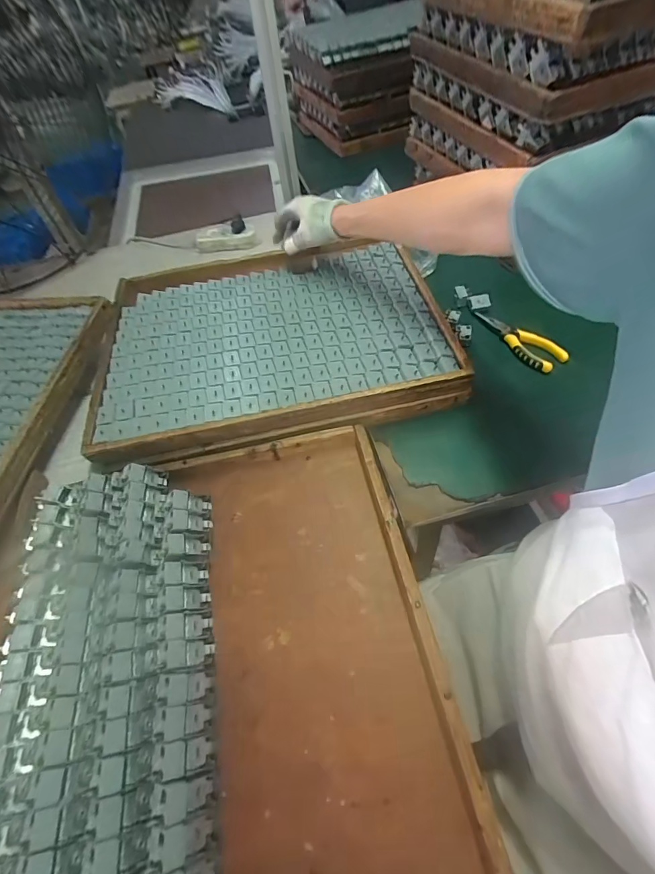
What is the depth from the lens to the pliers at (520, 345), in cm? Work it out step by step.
Edges: (471, 315), (569, 358)
Actual size across the line of sight ≈ 16.6 cm
Size in pixels = √((569 − 471)² + (358 − 315)²) = 107 px
Focal length ≈ 410 px
Distance = focal length × actual size / size in pixels = 410 × 16.6 / 107 = 63.6 cm
